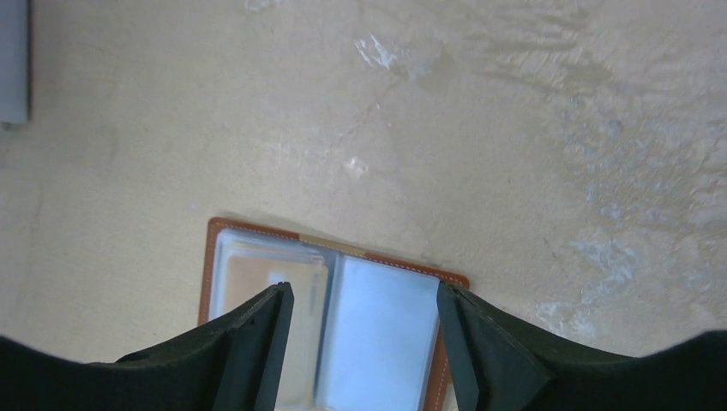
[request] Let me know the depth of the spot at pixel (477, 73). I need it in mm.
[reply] About 190 millimetres.
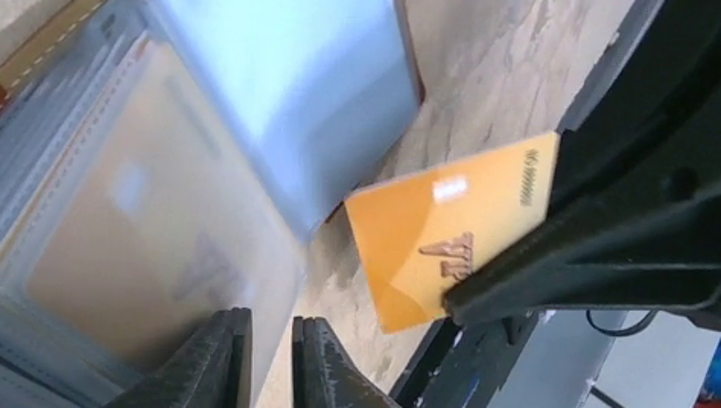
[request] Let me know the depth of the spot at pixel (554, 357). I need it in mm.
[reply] About 604 millimetres.
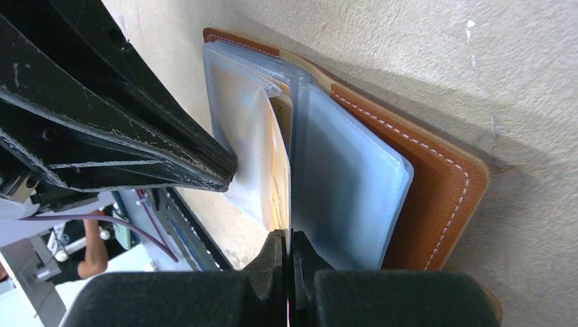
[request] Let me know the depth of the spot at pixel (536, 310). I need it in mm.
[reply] About 90 millimetres.
